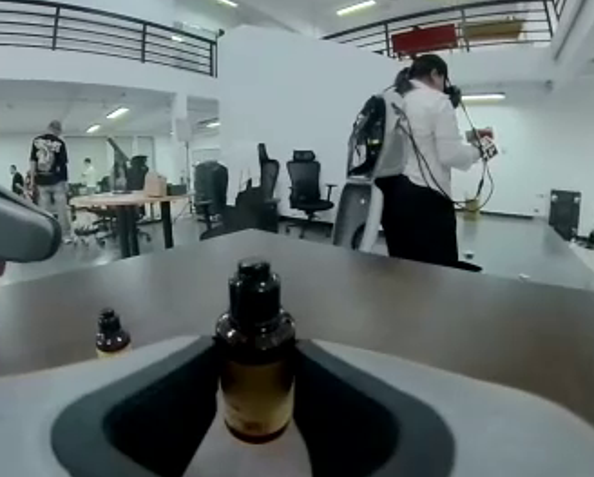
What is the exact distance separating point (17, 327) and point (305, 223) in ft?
12.551

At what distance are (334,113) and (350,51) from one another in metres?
0.860

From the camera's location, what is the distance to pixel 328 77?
3.365m

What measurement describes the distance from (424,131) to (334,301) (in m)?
0.951

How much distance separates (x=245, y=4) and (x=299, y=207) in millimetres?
5283

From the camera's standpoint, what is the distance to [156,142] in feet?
21.084

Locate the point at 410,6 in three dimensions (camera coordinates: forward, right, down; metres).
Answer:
(5.574, 3.186, -5.927)

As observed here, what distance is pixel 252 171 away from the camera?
213.6 centimetres

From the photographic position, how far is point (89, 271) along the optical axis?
438 mm

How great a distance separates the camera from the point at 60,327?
0.269 meters

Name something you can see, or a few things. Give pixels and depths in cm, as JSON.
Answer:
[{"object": "brown bottle", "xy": [256, 374], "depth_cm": 9.9}]

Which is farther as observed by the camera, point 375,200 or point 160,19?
point 160,19

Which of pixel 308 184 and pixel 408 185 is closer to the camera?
pixel 408 185

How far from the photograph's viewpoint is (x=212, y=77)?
4548 millimetres

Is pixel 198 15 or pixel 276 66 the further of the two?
pixel 198 15

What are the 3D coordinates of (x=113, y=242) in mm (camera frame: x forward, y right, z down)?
(3190, -2449, 95)

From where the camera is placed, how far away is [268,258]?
1.889 feet

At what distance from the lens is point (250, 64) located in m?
3.924
